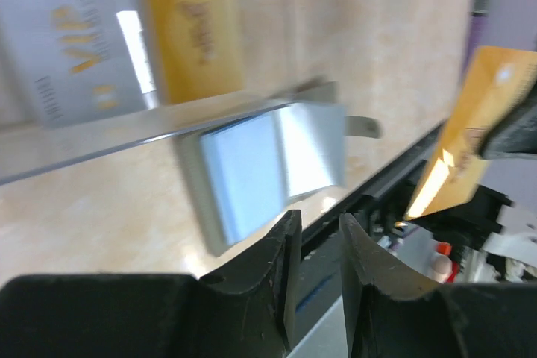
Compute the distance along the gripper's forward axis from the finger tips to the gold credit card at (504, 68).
~43 mm
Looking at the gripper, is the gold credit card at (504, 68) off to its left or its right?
Right
